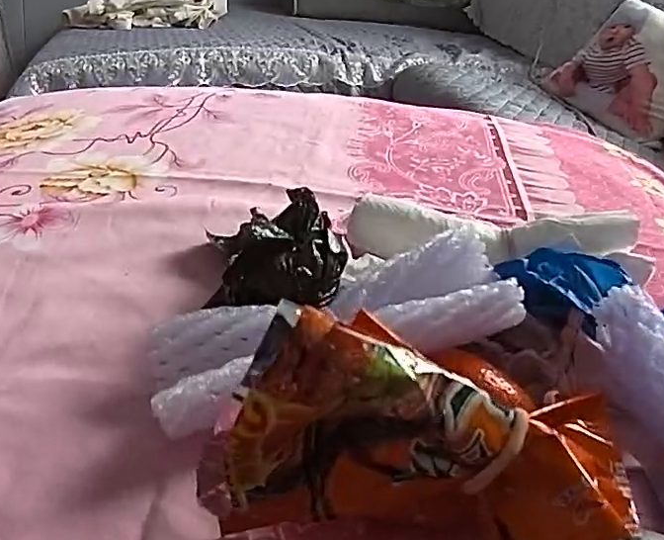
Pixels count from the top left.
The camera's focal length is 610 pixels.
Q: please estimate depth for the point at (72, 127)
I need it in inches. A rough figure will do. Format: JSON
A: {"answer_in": 20}
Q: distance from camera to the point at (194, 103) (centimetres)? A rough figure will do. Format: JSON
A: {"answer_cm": 57}
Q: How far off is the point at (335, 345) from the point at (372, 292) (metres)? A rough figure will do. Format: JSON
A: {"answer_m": 0.10}
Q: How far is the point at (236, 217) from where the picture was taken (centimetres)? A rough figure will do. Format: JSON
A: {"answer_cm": 38}
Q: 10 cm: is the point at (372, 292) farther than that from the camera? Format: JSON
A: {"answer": true}
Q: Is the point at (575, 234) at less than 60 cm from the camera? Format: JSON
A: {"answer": true}
